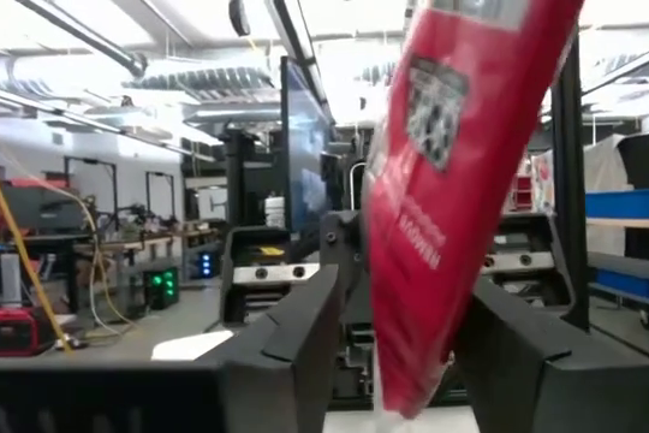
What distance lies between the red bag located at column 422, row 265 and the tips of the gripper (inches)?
1.2 inches.
